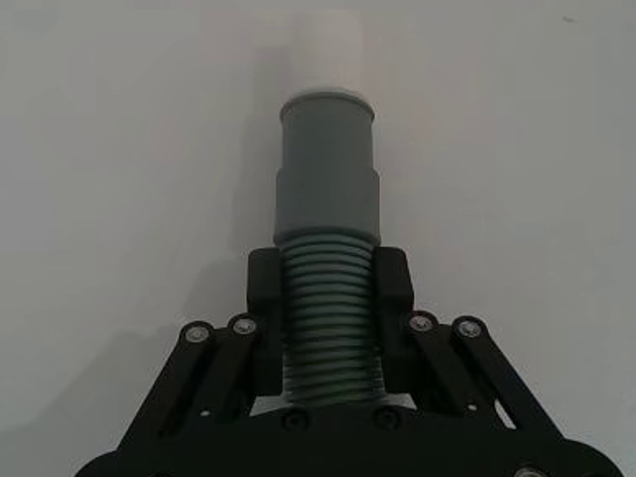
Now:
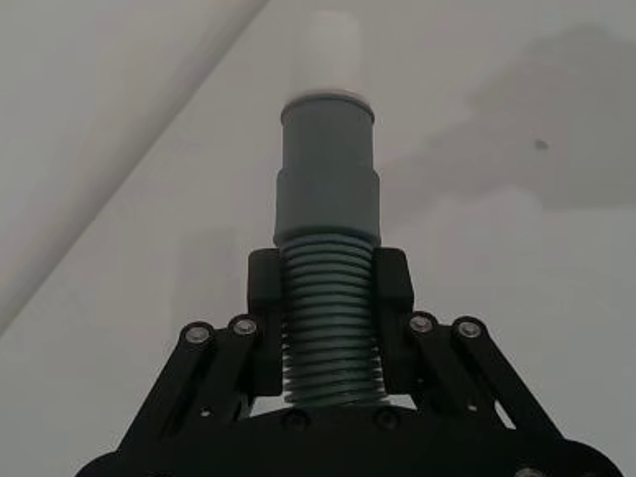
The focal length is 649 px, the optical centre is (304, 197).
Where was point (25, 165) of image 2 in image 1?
out of view
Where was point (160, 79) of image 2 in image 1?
out of view
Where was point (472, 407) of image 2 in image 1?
on the gripper
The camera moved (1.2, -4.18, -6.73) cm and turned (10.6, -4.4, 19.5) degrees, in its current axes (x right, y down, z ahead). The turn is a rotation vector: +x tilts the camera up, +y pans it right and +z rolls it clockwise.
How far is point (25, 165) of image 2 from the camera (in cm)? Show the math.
Same point in image 1: out of view, so can't triangulate
Depth ≈ 25.4 cm
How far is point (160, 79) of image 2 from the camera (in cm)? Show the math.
Same point in image 1: out of view, so can't triangulate
Depth ≈ 30.5 cm
